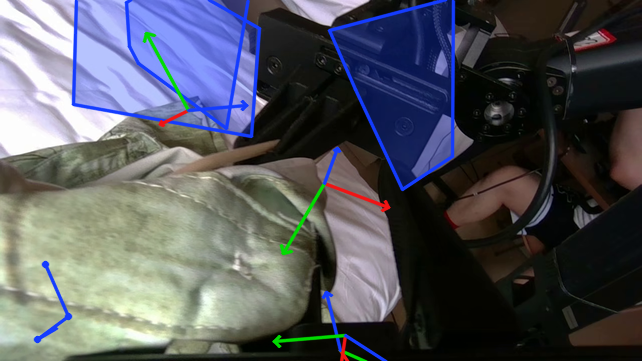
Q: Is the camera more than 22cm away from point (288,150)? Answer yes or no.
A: No
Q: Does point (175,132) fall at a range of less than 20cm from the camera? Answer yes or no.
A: No
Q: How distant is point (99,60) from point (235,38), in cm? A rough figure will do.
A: 24cm
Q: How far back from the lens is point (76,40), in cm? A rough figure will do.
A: 42cm
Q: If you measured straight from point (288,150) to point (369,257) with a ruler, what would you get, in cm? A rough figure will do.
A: 43cm
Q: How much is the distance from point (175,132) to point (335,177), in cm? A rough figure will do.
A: 26cm
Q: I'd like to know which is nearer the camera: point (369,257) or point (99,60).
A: Point (99,60)
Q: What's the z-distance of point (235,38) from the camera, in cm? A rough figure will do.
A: 59cm
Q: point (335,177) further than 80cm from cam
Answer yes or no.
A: No
